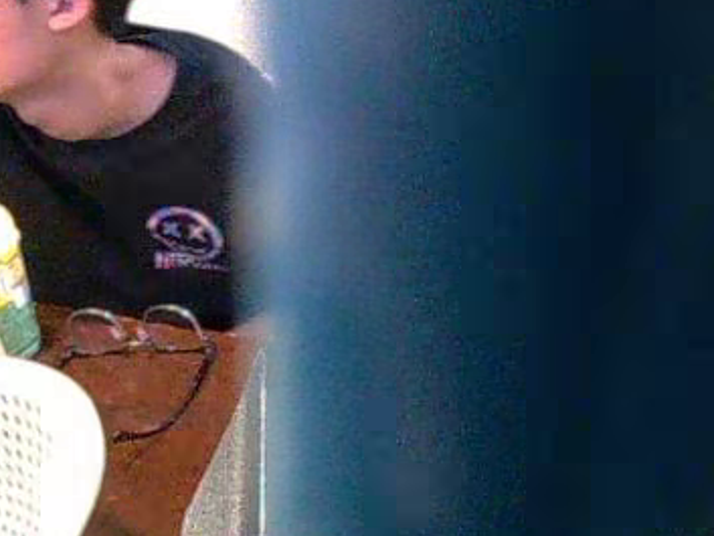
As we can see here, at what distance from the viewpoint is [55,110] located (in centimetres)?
70.2

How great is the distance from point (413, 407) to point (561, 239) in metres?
0.017

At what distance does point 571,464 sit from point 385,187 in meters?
0.027

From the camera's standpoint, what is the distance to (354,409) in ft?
0.221

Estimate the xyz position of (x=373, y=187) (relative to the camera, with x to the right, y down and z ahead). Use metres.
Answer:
(0.001, -0.006, 0.062)

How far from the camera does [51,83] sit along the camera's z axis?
67.7 cm

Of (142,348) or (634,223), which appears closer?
(634,223)

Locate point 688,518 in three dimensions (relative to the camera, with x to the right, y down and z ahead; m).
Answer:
(0.027, 0.020, 0.072)

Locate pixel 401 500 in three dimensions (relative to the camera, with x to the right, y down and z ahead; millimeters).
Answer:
(3, 19, 68)

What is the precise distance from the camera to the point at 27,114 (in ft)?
2.321

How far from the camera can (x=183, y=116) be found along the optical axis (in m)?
0.731

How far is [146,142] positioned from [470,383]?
0.707 metres

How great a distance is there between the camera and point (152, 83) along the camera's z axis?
2.369 ft

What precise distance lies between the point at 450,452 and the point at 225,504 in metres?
0.023

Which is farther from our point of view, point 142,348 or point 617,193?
point 142,348

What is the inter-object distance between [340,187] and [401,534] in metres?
0.029

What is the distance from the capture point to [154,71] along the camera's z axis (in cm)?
72.2

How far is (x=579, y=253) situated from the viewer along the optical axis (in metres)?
0.063

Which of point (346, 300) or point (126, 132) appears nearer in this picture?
point (346, 300)

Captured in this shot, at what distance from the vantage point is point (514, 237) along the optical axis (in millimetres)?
62
